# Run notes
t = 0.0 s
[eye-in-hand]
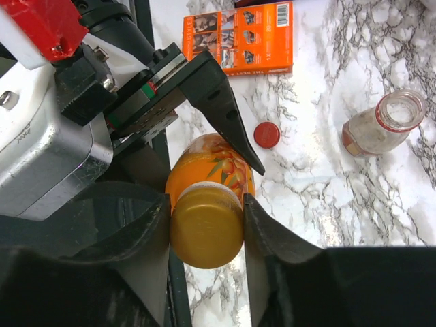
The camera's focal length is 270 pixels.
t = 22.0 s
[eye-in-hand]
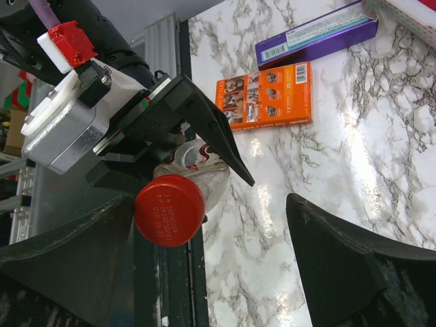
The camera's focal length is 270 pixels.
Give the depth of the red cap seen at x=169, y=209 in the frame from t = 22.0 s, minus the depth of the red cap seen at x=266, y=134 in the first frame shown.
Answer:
-10 inches.
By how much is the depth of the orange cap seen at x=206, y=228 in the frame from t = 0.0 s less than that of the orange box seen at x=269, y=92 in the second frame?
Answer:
13 inches.
